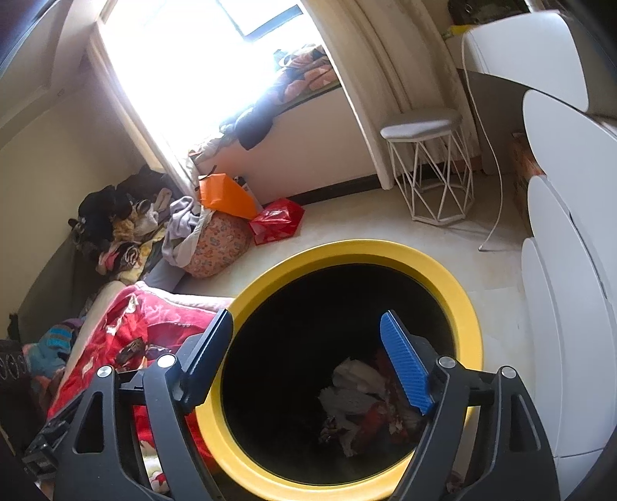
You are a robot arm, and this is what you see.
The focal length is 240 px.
is the surface at <269, 232> nearer to camera compared to the surface at <120, 165>
Write 1 for yes and 0 for no.
=> 1
Estimate how far from the lens the surface at <213, 181> is. Measure in metres.
=> about 1.403 metres
What is the distance between the camera and the surface at <463, 198>, in metres?
=> about 0.891 metres
I need to know which is nearer the camera, the surface at <282, 95> or the surface at <262, 425>.
=> the surface at <262, 425>
Work out how far the surface at <465, 138> is from the camera's viewpoint. Measure in metres.
=> about 0.844 metres
